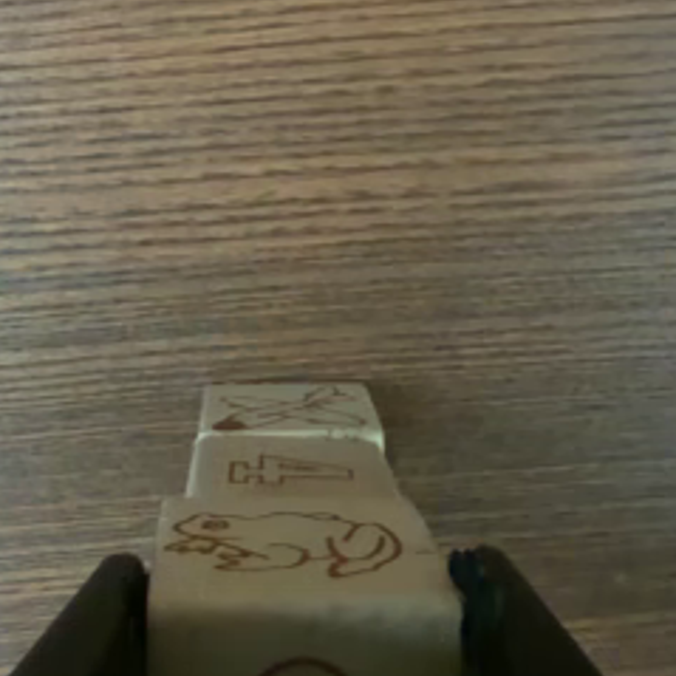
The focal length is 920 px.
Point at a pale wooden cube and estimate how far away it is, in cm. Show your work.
Location: (306, 603)
Opposite edges: (148, 642), (456, 642)
Span in pixels = 456 - 148 = 308 px
Physical span ≈ 2.8 cm
Depth = focal length * physical span / span in pixels = 920 * 2.8 / 308 = 8.4 cm
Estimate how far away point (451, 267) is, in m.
0.176
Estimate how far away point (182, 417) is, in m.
0.178
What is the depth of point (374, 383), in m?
0.178
